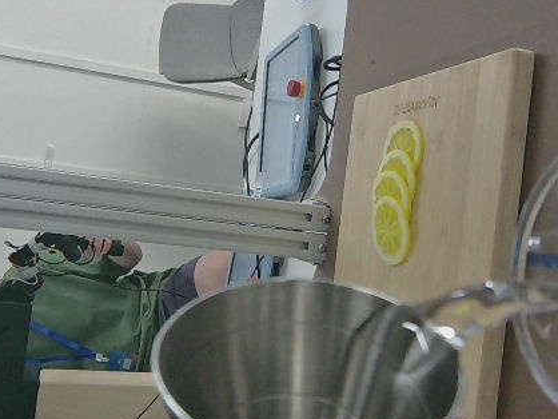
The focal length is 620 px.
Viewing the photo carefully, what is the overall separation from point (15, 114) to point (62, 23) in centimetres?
42.2

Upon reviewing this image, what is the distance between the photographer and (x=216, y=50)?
2.12 meters

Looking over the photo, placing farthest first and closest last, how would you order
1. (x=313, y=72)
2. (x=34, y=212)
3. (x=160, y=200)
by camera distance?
(x=313, y=72) > (x=160, y=200) > (x=34, y=212)

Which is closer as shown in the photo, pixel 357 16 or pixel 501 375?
pixel 501 375

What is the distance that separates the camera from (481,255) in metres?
0.44

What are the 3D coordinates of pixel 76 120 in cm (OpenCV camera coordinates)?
(-83.1, -36.5, 249.9)

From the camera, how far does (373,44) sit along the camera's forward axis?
0.66 m

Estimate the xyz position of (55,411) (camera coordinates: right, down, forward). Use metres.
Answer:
(-0.440, 0.399, 1.207)

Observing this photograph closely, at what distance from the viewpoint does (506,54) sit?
43.4 cm

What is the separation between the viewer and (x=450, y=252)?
18.54 inches

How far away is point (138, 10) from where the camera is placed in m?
2.59

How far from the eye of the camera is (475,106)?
46.0cm

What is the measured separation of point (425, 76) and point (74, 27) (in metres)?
2.29

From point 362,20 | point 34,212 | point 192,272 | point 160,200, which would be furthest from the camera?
point 192,272

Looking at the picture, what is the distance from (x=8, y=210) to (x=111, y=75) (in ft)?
6.83

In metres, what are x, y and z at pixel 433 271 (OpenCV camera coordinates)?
(0.118, 0.048, 0.488)

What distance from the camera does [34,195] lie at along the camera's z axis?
59.6 cm

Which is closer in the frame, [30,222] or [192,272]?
[30,222]

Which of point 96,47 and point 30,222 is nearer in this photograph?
point 30,222

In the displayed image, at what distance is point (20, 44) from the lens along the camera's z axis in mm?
2431

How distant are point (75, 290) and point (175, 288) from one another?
0.29 metres

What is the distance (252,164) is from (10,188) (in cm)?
73.7

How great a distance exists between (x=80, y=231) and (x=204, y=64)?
152.8 centimetres
